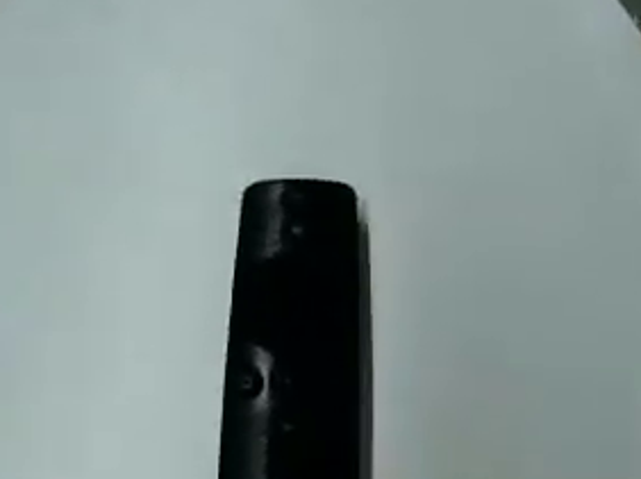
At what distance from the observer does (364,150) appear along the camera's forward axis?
0.617ft

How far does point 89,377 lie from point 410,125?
157mm

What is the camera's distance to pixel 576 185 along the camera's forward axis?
18.5cm

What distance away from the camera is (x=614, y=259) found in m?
0.168

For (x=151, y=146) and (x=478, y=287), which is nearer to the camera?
(x=478, y=287)

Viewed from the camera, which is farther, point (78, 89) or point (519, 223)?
point (78, 89)

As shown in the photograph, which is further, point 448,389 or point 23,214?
point 23,214

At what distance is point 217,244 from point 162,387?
0.175ft

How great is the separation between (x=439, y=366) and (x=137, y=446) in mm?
100

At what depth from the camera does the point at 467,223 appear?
0.173 m

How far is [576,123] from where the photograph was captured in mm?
202

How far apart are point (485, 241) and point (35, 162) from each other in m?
0.191

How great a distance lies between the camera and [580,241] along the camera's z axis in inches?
6.75

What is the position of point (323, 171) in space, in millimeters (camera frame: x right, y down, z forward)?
(1, -26, 182)

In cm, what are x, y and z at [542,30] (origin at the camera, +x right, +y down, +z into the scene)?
(12.8, -12.4, 23.9)

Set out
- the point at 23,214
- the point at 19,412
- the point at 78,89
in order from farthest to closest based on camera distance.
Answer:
the point at 78,89 > the point at 23,214 > the point at 19,412

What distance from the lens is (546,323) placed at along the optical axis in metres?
0.155

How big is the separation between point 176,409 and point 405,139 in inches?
5.28

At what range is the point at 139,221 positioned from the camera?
171 mm

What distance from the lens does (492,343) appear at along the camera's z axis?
5.95 inches

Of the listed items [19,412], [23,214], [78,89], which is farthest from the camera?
[78,89]

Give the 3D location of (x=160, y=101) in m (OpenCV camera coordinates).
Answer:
(-0.071, -0.064, 0.202)

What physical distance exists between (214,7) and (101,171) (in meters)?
0.118
